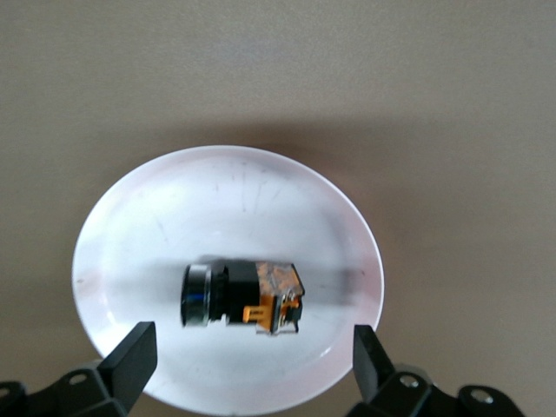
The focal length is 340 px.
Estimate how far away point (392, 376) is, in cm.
10.9
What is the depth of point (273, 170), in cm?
19.1
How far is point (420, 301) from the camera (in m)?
0.227
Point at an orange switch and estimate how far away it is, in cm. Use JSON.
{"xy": [241, 295], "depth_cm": 18.4}
